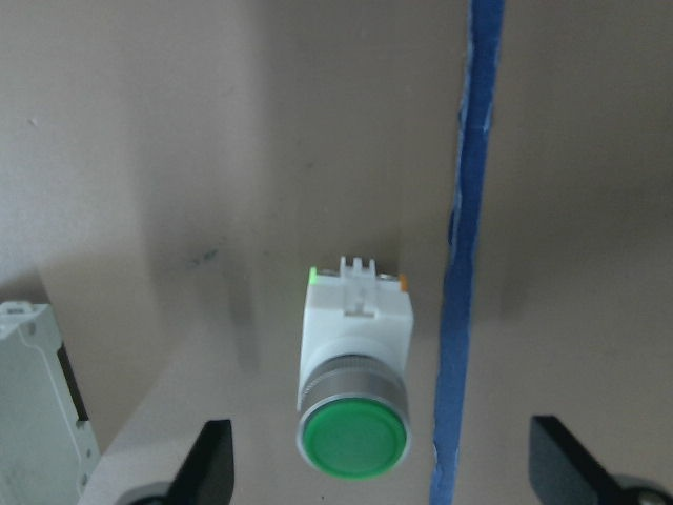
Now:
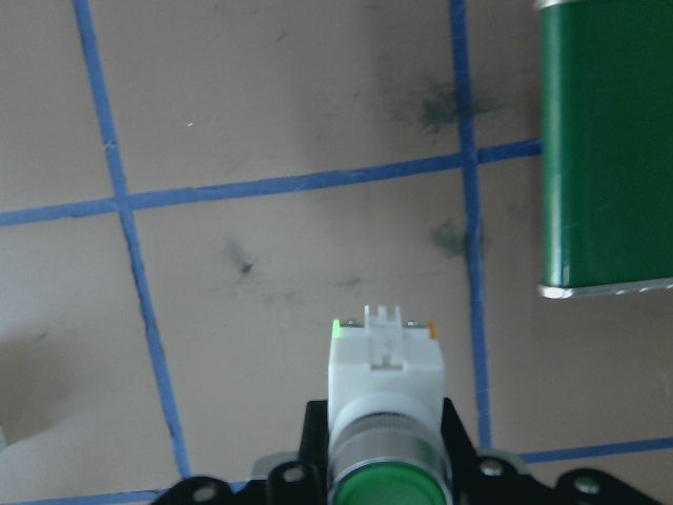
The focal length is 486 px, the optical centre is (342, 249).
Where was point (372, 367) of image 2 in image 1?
moved
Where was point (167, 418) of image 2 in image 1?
[434, 436]
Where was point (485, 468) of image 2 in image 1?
on the gripper
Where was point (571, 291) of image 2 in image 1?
out of view
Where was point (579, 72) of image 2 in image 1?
out of view
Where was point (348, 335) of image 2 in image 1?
moved
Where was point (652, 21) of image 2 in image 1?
out of view
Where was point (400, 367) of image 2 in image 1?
moved
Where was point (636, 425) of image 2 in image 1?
out of view
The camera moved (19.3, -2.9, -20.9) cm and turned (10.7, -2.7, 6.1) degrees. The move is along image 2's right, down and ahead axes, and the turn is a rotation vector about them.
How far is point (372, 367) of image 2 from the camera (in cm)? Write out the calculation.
In image 1: it moved, so can't triangulate
Depth by eye ≈ 12.5 cm
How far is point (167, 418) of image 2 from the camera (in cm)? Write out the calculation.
In image 1: (434, 436)
Lens distortion: small
Corrected for the turn = (434, 436) rotated by (-10.7, 2.7, -6.1) degrees = (495, 539)
Parallax in x = 495 - 167 = 328 px
Pixels from centre = 495 - 342 = 153 px
Depth = (focal length · move right - pixels from centre · move ahead) / parallax = (486 · 19.3 - 153 · (-20.9)) / 328 = (9379.8 - (-3197.7)) / 328 = 12577.5 / 328 = 38.3 cm
